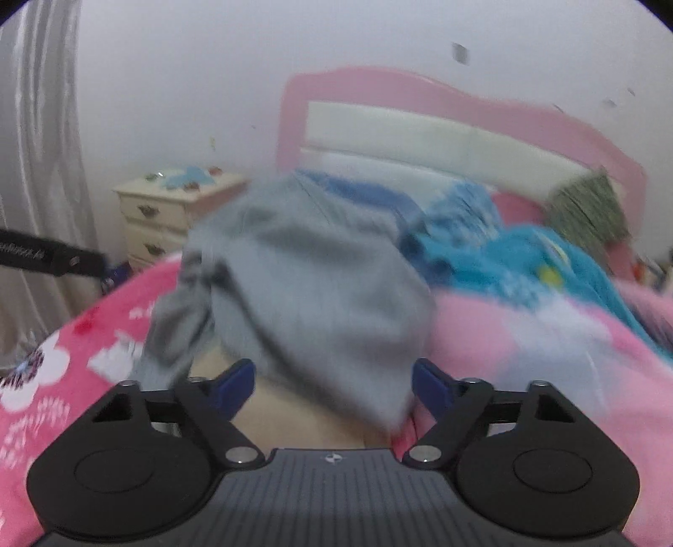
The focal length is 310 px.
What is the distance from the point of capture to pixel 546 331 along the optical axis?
30.9 centimetres

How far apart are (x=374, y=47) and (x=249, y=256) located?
1043 millimetres

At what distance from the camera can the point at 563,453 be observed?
0.167 feet

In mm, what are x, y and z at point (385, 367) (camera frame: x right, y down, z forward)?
(49, 77, 316)

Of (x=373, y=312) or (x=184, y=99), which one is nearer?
(x=373, y=312)

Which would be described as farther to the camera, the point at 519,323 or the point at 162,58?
the point at 162,58

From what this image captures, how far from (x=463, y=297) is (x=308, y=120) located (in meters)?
0.969

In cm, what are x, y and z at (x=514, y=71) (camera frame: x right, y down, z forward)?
(60.7, -76.6, 74.7)

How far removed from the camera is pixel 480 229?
820mm

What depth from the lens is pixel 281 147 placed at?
1.158 meters

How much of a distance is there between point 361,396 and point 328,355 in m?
0.054

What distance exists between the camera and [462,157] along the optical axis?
91.8 cm

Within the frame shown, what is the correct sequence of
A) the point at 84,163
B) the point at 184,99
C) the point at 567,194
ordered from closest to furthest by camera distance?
the point at 567,194
the point at 84,163
the point at 184,99

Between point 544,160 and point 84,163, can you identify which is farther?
point 84,163

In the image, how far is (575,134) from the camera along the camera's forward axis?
72.7cm

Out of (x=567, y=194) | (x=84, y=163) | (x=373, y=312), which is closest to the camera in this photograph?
(x=373, y=312)

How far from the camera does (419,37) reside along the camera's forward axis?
2.650 ft

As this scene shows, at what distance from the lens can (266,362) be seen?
1.072ft

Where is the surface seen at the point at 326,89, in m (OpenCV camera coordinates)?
(-0.047, -0.766, 0.996)

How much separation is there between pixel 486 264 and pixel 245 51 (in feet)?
4.338

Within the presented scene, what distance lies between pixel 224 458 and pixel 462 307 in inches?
15.36

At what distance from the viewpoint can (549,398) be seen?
0.073 meters

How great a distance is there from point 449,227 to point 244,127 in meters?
1.004
